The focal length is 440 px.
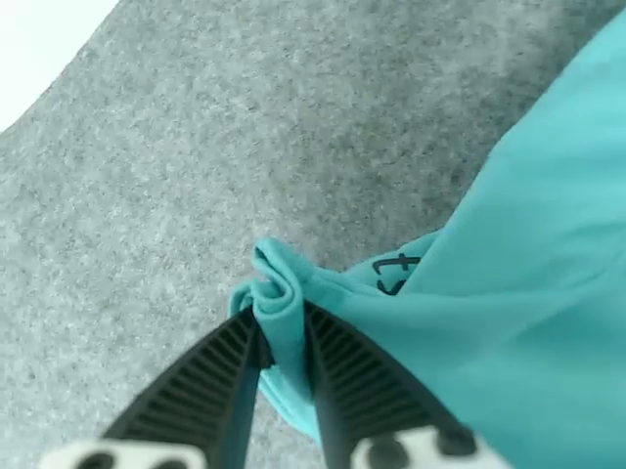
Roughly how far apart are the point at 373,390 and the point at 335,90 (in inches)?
5.95

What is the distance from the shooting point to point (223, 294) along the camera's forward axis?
0.223m

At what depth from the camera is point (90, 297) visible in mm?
247

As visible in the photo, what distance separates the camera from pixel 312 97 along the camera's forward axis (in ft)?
0.686

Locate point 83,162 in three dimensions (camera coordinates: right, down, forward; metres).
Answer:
(-0.129, -0.041, 0.251)

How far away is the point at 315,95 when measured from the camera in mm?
208

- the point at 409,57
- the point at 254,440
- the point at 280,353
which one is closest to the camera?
the point at 280,353

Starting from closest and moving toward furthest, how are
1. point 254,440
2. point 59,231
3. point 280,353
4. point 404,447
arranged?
point 404,447 → point 280,353 → point 254,440 → point 59,231

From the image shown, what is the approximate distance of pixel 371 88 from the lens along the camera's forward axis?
20.0 cm

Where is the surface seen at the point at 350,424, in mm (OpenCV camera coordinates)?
(7, 36, 85)

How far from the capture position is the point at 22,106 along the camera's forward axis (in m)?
0.265

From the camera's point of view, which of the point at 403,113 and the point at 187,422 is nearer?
the point at 187,422

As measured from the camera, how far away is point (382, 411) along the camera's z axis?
86 millimetres

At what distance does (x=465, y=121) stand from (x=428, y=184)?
0.030m

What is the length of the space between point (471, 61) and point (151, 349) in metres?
0.209

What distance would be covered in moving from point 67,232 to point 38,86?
8.9 cm

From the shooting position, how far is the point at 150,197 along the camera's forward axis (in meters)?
0.237

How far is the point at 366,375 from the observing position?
9.6 cm

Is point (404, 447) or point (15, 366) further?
point (15, 366)

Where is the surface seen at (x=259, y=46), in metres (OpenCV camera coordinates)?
(-0.026, -0.093, 0.218)

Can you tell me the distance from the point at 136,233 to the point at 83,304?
0.053 metres

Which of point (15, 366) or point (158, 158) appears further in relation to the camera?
point (15, 366)

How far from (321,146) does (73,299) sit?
0.166m
